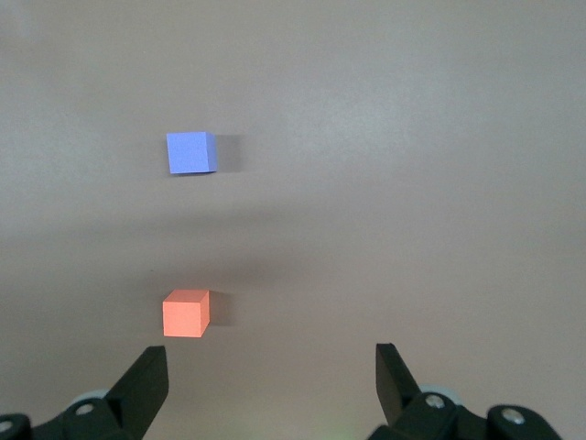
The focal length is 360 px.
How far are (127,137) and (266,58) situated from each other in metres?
0.262

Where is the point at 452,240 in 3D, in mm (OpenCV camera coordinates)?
(269, 33, 604)

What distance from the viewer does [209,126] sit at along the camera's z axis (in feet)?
1.894

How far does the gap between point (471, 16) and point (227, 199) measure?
1.573ft

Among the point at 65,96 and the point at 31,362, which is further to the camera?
the point at 31,362

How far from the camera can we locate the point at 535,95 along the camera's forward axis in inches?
22.11

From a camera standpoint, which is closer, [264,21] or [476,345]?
[264,21]

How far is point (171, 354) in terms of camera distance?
25.54 inches

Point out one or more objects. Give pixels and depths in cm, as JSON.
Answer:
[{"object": "orange block", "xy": [186, 312], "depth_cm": 57.2}, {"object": "purple block", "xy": [191, 152], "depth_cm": 52.9}]

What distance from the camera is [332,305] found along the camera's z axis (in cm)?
62.8

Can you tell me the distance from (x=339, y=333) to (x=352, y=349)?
0.041m

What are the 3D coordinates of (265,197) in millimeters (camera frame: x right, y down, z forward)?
(-49, -40, 596)

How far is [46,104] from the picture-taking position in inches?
22.61

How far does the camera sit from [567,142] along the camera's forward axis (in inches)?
22.58

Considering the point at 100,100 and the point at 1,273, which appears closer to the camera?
the point at 100,100

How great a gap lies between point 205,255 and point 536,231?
1.865 ft

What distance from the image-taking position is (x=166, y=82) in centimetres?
56.6

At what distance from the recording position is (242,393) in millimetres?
660
